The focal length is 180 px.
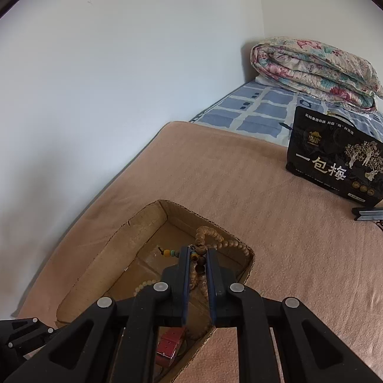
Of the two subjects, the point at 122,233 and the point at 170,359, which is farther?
the point at 122,233

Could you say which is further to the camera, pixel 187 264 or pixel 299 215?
pixel 299 215

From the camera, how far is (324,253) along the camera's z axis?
226 mm

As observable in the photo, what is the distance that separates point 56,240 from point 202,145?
1.404ft

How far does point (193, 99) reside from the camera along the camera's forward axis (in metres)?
0.59

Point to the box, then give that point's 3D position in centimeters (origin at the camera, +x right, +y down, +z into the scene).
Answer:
[145,232], at (-7.4, 6.6, 28.0)

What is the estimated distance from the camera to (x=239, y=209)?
31.2 centimetres

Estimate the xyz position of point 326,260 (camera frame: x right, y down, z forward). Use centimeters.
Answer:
(21.9, 10.7, 21.8)

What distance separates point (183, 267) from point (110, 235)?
0.871ft

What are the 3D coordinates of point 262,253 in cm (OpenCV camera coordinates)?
(11.0, 9.4, 25.2)

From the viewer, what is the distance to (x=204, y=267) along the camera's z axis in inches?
4.58

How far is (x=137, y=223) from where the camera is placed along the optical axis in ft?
0.86

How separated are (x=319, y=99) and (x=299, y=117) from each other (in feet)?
2.31

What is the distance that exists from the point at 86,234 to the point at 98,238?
3.7cm

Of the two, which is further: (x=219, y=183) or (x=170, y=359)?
(x=219, y=183)

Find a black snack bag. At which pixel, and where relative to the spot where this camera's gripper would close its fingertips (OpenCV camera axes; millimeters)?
(340,161), offset (276, -108, 126)

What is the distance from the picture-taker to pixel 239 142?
1.427ft

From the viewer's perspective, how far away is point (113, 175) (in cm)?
42.7

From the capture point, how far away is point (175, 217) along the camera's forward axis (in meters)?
0.28

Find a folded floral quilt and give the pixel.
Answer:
(316, 67)
